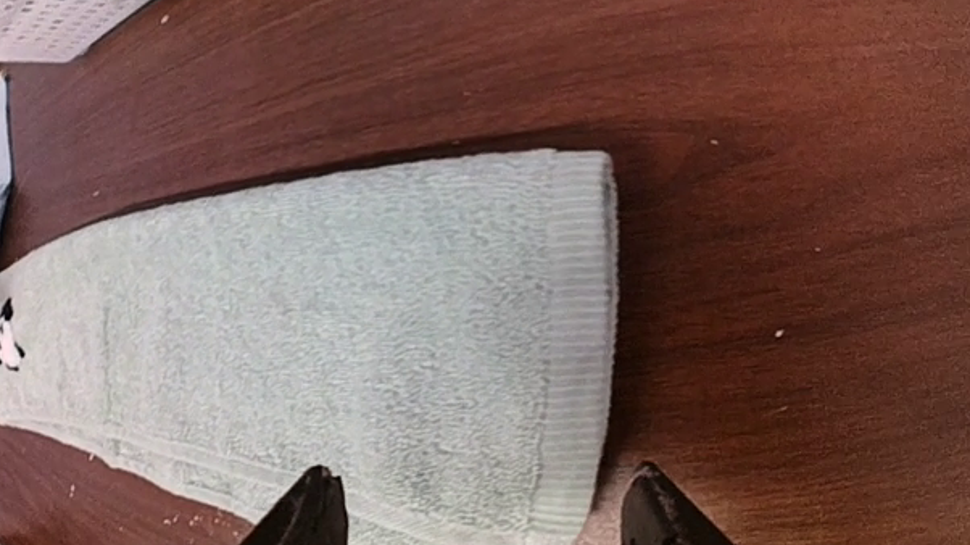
From the end effector fingertips to the towel at column 397, row 326 it is 6.8 centimetres.
